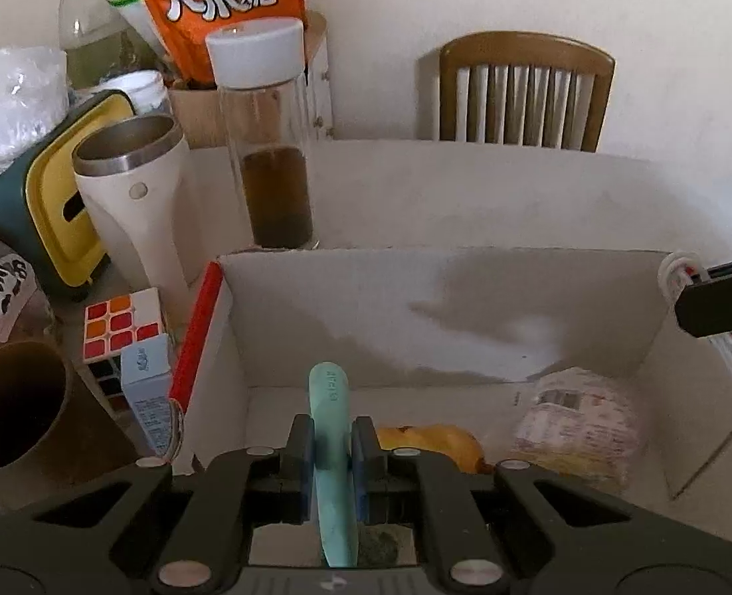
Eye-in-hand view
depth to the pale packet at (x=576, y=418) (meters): 0.251
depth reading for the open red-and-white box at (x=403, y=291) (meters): 0.271
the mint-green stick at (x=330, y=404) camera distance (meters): 0.143
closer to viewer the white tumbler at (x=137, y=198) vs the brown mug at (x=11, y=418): brown mug
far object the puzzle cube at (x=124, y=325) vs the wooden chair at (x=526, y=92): wooden chair
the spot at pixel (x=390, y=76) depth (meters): 1.122
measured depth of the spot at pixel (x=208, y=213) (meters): 0.485
